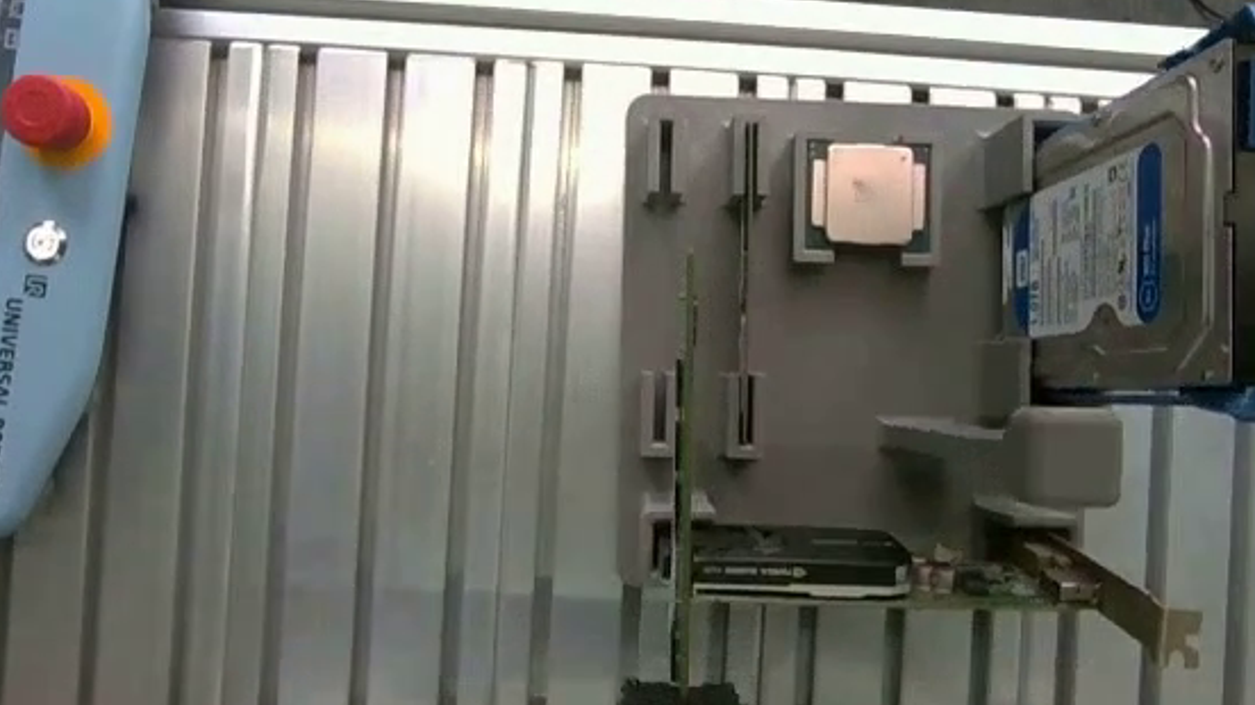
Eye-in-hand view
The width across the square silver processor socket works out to 4.9 centimetres.
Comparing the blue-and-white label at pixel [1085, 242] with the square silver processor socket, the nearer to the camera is the blue-and-white label.
